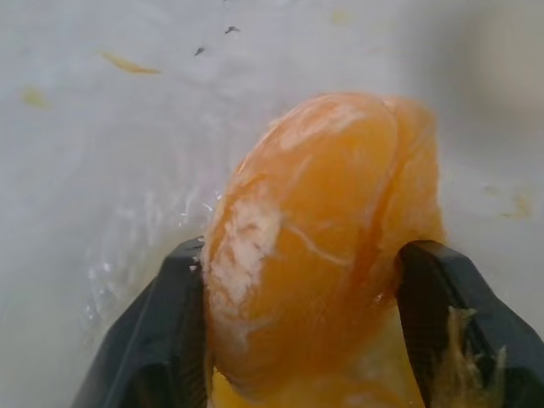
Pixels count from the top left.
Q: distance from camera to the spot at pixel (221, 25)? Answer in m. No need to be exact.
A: The depth is 0.13m.
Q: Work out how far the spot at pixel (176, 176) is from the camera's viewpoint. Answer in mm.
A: It's 112mm away.
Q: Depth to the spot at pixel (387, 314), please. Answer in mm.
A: Looks like 90mm.
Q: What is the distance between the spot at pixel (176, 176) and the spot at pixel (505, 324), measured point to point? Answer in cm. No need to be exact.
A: The distance is about 9cm.
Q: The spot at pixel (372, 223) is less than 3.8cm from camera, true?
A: No
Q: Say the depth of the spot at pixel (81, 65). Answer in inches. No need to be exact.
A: 5in, roughly.
